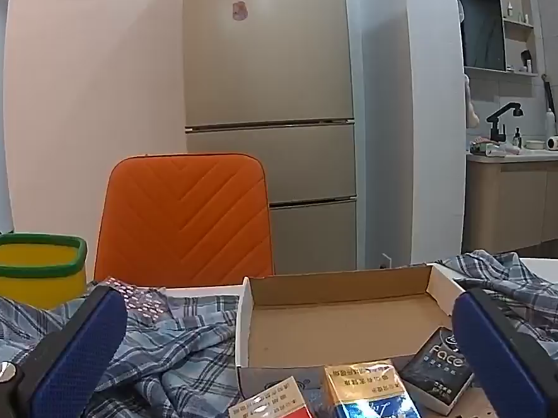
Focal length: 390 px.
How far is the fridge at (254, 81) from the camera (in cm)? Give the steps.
Physical size ≈ 50.0 cm
Opposite edges: (185, 84), (350, 78)
Apparent size = √((350 - 185)² + (84 - 78)²) = 165 px
Distance from the camera = focal length · physical size / apparent size = 390 · 50.0 / 165 = 118.2 cm
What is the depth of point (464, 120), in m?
1.331
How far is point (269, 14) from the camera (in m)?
1.093
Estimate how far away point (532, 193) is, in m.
1.414
